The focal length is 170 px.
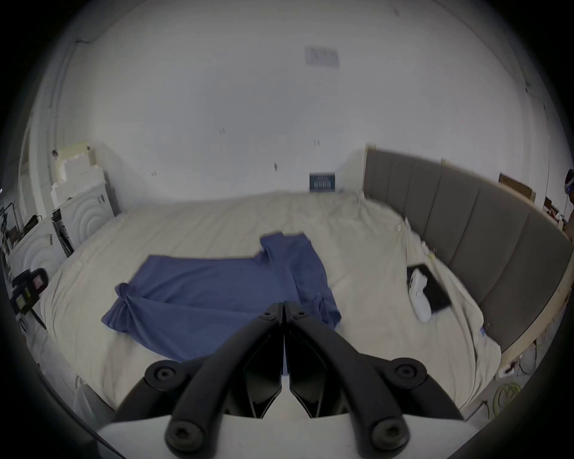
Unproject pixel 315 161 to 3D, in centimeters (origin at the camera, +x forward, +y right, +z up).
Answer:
(103.9, 18.2, 44.4)

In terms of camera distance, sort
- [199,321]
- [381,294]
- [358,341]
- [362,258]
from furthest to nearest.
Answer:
[362,258] > [381,294] > [199,321] > [358,341]

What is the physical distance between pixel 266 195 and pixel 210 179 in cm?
43.5

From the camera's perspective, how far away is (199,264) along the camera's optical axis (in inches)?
18.51

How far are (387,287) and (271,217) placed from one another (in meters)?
0.541

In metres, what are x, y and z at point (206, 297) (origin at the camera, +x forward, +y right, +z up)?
(0.369, -0.199, -0.166)

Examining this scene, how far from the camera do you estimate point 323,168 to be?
3.475 feet

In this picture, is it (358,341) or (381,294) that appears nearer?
(358,341)

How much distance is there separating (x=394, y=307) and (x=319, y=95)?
1136 mm

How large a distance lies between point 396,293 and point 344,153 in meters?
0.946

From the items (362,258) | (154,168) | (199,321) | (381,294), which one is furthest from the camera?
(154,168)

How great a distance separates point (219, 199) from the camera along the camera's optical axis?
41.10 inches

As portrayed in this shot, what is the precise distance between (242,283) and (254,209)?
49.5 centimetres

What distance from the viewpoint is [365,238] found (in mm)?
541

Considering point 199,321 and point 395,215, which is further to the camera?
point 395,215

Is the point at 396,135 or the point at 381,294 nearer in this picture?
the point at 381,294

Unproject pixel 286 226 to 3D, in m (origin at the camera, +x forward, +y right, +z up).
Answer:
(0.662, -0.003, 0.011)

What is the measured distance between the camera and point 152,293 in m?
0.355

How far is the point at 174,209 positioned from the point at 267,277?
2.981 ft

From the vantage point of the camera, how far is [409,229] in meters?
0.523

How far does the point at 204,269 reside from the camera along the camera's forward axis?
0.450 metres

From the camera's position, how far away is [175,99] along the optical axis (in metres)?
0.777

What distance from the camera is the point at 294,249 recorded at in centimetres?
49.8
